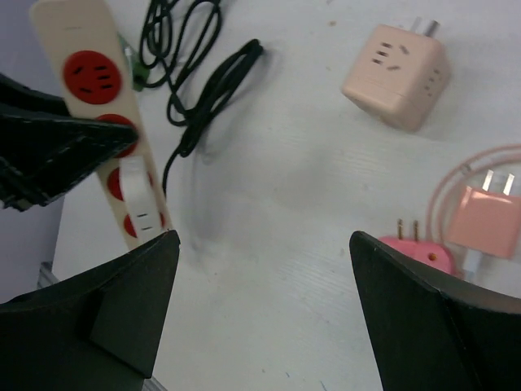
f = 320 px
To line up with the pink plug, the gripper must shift right.
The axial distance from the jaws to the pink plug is 4 cm.
